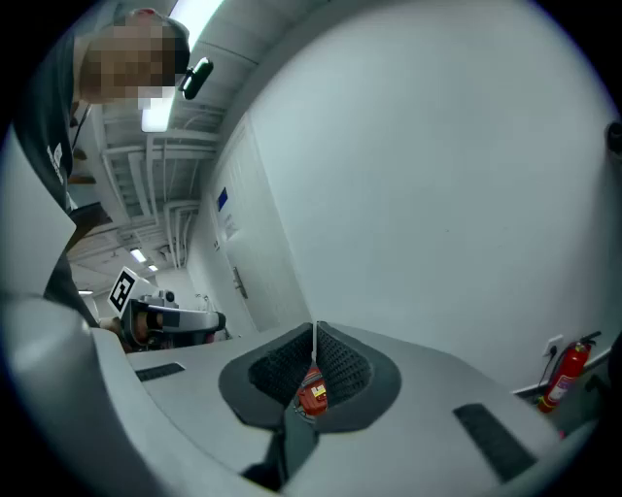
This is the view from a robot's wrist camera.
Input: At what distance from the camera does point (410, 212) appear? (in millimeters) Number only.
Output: 428
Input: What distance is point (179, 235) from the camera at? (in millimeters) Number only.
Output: 2860
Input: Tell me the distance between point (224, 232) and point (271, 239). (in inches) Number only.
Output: 34.8
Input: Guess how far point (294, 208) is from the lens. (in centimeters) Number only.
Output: 74.6
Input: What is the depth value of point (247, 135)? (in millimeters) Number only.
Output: 856
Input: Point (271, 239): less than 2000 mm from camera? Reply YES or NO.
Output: YES
